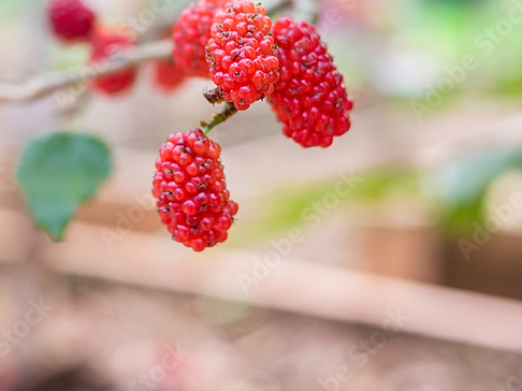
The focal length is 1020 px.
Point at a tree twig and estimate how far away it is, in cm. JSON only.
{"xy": [87, 74], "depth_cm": 18.6}
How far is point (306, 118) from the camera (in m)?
0.164
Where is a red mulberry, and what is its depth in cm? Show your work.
Position in the image: (308, 87)
Edges: (288, 17), (324, 147)
Apparent span = sqrt((324 - 288)^2 + (147 - 17)^2) = 135 px
Actual span: about 2.2 cm
Depth = focal length * actual span / apparent span = 1020 * 2.2 / 135 = 16.6 cm
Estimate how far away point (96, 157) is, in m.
0.210
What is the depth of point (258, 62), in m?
0.154
